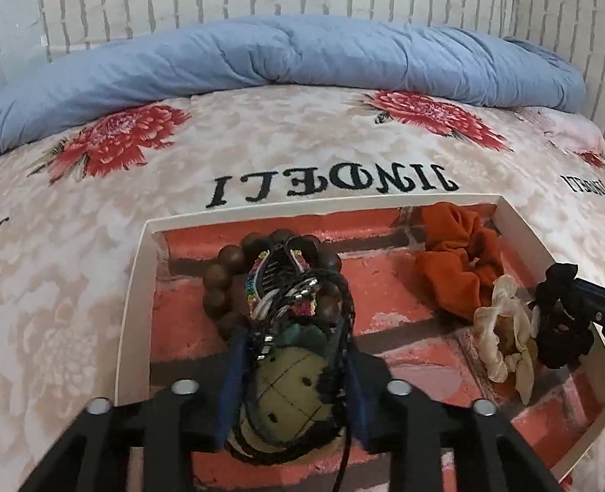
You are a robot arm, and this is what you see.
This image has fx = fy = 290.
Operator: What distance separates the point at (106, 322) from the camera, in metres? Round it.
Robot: 0.17 metres, roughly.
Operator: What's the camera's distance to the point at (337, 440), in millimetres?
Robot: That's 97 millimetres.
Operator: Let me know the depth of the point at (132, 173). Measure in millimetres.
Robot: Approximately 301 millimetres.
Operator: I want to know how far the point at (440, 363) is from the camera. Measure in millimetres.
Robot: The camera is 161 millimetres from the point at (440, 363).
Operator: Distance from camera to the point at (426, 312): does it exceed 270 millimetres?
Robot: no
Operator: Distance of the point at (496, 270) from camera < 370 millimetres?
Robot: yes
